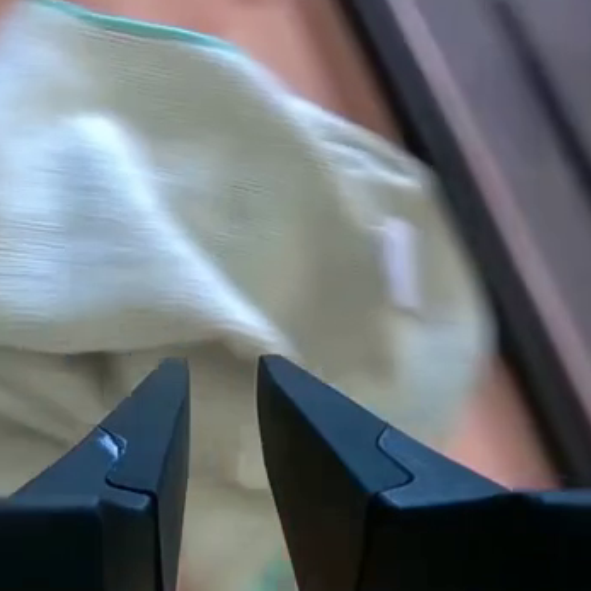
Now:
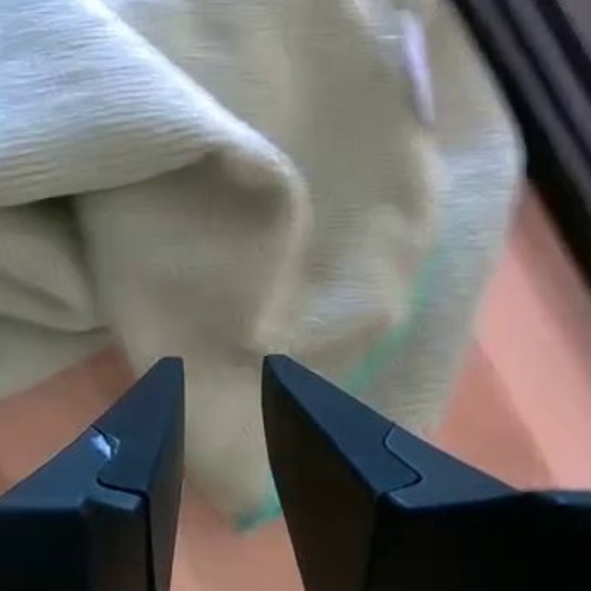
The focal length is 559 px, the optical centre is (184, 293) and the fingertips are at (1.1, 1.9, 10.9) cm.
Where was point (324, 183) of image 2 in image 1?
[312, 349]
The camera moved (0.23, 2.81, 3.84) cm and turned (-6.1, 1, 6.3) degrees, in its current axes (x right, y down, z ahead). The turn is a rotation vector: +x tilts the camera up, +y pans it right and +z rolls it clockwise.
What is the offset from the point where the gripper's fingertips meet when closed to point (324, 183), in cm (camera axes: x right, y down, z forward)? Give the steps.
Same point in image 1: (312, 349)
Lens distortion: small
With the camera's turn undone = (312, 349) rotated by (6.1, -1, -6.3) degrees = (303, 276)
Disparity in y = 276 - 183 = 93 px
Pixels from centre = 276 - 293 = -17 px
Depth = (focal length · move down - pixels from centre · move ahead) / disparity = (559 · 2.81 - (-17) · 3.84) / 93 = (1570.79 - (-65.28)) / 93 = 1636.07 / 93 = 17.6 cm
Right of the camera = (x - centre x) · depth / focal length = (324 - 184) · 17.6 / 559 = 4.4 cm
Down from the camera = (y - centre y) · depth / focal length = (183 - 293) · 17.6 / 559 = -3.5 cm
Offset = (right, down, depth) - fingertips = (4.4, -3.5, 17.6) - (1.1, 1.9, 10.9) = (3.3, -5.4, 6.7) cm
Between the fingers? no
